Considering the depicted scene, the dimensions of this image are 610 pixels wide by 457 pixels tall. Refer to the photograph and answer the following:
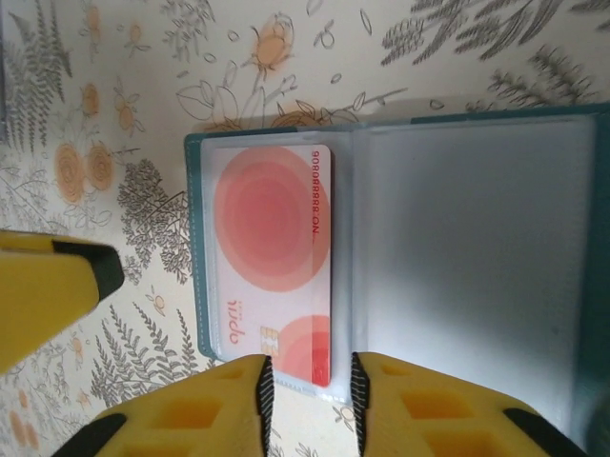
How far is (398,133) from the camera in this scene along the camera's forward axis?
114mm

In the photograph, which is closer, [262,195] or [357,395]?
[357,395]

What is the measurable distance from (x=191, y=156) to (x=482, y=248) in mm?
129

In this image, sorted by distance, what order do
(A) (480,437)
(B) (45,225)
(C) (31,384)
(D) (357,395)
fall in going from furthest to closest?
(C) (31,384) > (B) (45,225) > (D) (357,395) > (A) (480,437)

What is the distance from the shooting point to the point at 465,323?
0.105 metres

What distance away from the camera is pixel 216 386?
7.2 centimetres

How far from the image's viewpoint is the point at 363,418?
7.9cm

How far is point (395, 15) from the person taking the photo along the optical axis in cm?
11.2

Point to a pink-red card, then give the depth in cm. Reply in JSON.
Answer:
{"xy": [272, 257], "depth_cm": 13.9}

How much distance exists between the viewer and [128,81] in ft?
0.637

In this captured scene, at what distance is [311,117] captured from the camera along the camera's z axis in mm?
134

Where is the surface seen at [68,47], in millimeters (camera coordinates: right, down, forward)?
(-146, -110, 224)

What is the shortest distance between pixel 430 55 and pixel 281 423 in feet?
0.514

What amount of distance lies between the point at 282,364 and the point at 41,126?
0.247 metres

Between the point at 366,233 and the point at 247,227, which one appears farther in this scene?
the point at 247,227

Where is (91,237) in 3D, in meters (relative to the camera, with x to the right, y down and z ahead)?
(-0.142, 0.006, 0.241)

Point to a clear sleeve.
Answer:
(477, 257)

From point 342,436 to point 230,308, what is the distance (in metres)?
0.068

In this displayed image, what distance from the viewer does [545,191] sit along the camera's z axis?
0.094 metres
